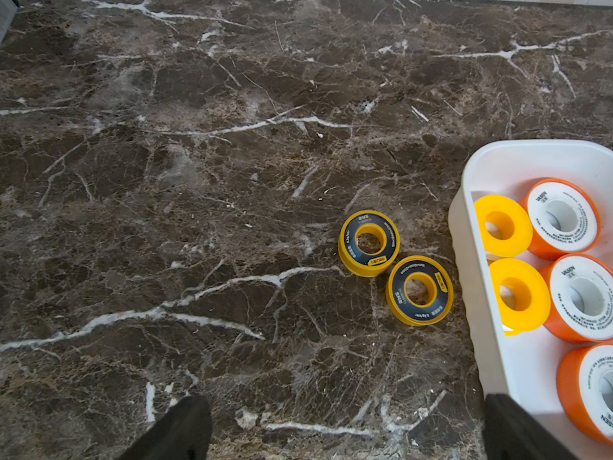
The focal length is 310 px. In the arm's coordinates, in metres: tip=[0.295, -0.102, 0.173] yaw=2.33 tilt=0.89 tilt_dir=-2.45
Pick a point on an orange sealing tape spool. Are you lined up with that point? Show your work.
Orange sealing tape spool: pixel (589, 315)
Spot straight below the gripper: (325, 391)
Gap right in the picture ≈ 0.219 m
Gap up in the picture ≈ 0.054 m
Picture right, in the arm's axes = (cos(yaw), sin(yaw)) = (cos(2.33), sin(2.33)) = (-0.688, 0.725)
Picture up, in the arm's axes = (-sin(yaw), cos(yaw)) = (-0.725, -0.688)
Move = gap right × picture right + gap up × picture up = 0.219 × (-0.688, 0.725) + 0.054 × (-0.725, -0.688) = (-0.190, 0.122) m
Target = tip + move = (0.295, -0.102) + (-0.190, 0.122) = (0.105, 0.020) m
Distance to move = √((-0.190)² + 0.122²) = 0.226 m
Lined up (within 0.02 m)? 0.226 ≥ 0.02, so no
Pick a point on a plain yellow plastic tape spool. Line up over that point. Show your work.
Plain yellow plastic tape spool: pixel (496, 209)
Spot straight below the gripper: (325, 391)
Gap right in the picture ≈ 0.154 m
Gap up in the picture ≈ 0.143 m
Picture right, in the arm's axes = (cos(yaw), sin(yaw)) = (cos(2.33), sin(2.33)) = (-0.688, 0.725)
Picture up, in the arm's axes = (-sin(yaw), cos(yaw)) = (-0.725, -0.688)
Move = gap right × picture right + gap up × picture up = 0.154 × (-0.688, 0.725) + 0.143 × (-0.725, -0.688) = (-0.210, 0.013) m
Target = tip + move = (0.295, -0.102) + (-0.210, 0.013) = (0.085, -0.089) m
Distance to move = √((-0.210)² + 0.013²) = 0.210 m
Already lined up (within 0.02 m)? 0.210 ≥ 0.02, so no
